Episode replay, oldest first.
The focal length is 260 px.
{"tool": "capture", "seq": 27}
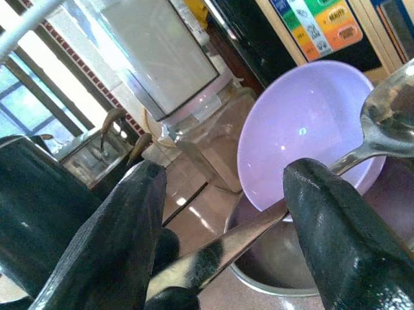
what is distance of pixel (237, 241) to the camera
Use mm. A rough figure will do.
About 102 mm from the camera.

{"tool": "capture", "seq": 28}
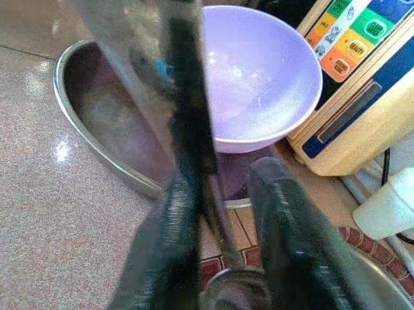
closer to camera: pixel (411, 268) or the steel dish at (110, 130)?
The closer one is the steel dish at (110, 130).

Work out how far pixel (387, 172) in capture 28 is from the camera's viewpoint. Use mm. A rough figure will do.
330 mm, roughly.

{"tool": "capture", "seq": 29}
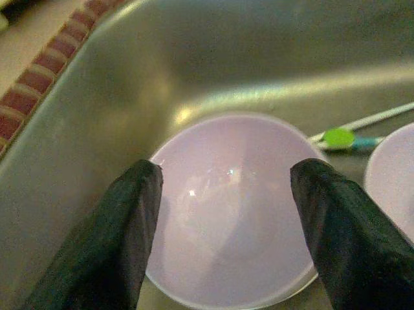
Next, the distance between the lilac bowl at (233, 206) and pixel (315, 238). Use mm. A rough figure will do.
Just about 120 mm.

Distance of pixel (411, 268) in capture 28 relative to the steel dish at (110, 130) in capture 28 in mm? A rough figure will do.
I'd say 318 mm.

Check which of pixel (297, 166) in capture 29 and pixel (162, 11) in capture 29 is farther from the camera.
Probably pixel (162, 11) in capture 29.

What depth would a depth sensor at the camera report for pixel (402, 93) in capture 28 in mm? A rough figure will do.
It's about 209 mm away.

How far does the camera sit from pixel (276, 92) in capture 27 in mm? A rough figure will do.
Pixel (276, 92) in capture 27 sits about 266 mm away.

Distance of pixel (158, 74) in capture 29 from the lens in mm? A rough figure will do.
Around 242 mm.

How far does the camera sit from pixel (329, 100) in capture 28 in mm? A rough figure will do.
About 247 mm from the camera.

